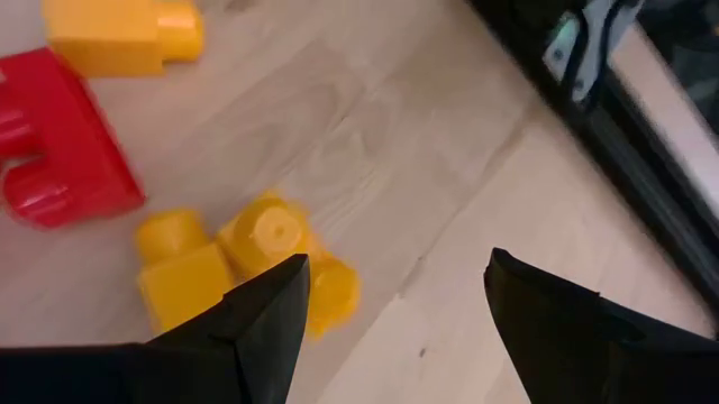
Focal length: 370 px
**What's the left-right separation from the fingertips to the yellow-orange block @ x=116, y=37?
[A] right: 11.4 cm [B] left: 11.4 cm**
B

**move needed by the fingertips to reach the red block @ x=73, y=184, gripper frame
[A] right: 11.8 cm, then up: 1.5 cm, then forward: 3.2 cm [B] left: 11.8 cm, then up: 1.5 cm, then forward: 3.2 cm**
B

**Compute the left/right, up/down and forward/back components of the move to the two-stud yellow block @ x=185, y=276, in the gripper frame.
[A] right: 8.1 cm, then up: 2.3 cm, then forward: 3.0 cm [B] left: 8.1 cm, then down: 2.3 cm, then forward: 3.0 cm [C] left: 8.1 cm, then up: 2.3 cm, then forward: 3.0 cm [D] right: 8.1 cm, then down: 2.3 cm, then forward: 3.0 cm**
B

